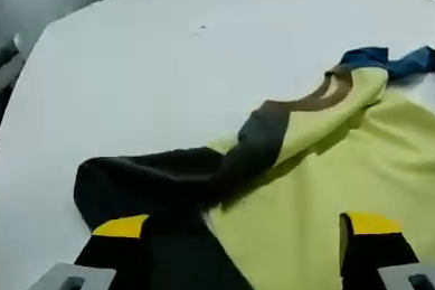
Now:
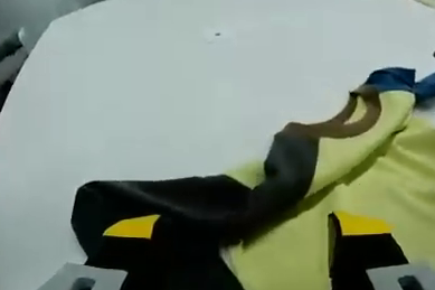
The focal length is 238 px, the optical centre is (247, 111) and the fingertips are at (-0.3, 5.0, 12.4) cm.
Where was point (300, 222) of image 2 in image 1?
[272, 189]
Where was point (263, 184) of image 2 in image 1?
[235, 151]
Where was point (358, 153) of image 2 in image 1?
[327, 124]
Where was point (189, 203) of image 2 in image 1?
[174, 171]
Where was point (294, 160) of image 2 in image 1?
[267, 132]
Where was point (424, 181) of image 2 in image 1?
[400, 153]
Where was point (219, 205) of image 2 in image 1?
[200, 173]
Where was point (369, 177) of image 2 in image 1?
[342, 148]
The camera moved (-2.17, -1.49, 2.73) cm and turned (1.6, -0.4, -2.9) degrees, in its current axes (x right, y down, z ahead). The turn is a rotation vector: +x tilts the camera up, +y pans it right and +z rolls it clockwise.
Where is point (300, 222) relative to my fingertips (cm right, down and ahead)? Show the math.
Same point in image 1: (272, 189)
Lens distortion: too large to triangulate
Depth ≈ 18.3 cm
Right of the camera ≈ 4.5 cm
Down from the camera ≈ 9.4 cm
Offset = (right, down, depth) − fingertips = (4.5, 9.4, 18.3) − (-0.3, 5.0, 12.4) = (4.8, 4.4, 5.9) cm
Between the fingers? no
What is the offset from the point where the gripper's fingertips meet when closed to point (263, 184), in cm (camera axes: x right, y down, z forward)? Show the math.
Same point in image 1: (235, 151)
Lens distortion: small
Corrected for the turn = (235, 151) rotated by (-1.6, 0.4, 2.9) degrees = (234, 157)
Parallax in x = 234 − 263 = -29 px
Pixels from centre = 234 − 247 = -13 px
Depth = (focal length × move right − pixels from centre × move ahead) ÷ parallax = (238 × (-2.17) − (-13) × 2.73) ÷ (-29) = (-516.46 − (-35.49)) ÷ (-29) = -480.97 ÷ (-29) = 16.6 cm
Right of the camera ≈ 1.2 cm
Down from the camera ≈ 5.3 cm
Offset = (right, down, depth) − fingertips = (1.2, 5.3, 16.6) − (-0.3, 5.0, 12.4) = (1.5, 0.3, 4.2) cm
Between the fingers? no
